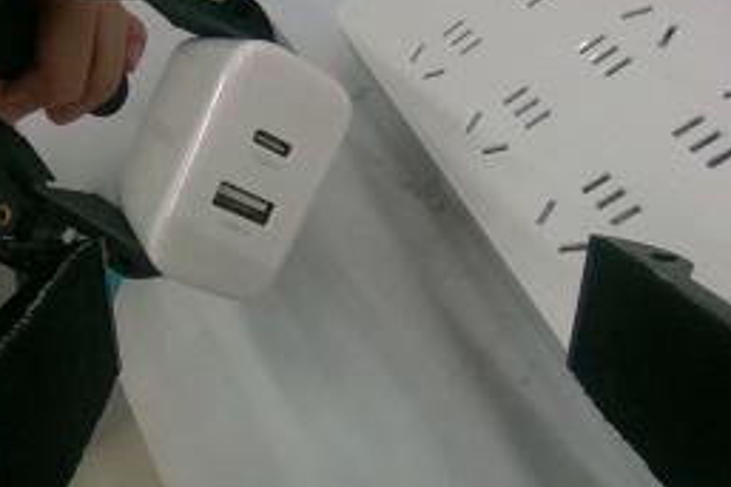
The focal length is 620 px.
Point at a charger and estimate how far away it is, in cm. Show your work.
Pixel: (237, 166)
Endpoints: (171, 275), (280, 50)
Apparent size = √((280 − 171)² + (275 − 50)²) = 250 px
True size ≈ 4.8 cm
Distance from the camera = focal length × true size ÷ apparent size = 620 × 4.8 ÷ 250 = 11.9 cm
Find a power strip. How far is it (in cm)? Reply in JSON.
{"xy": [664, 123], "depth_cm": 16.0}
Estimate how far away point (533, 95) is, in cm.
18.5
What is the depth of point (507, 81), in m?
0.19
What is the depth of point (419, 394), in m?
0.20
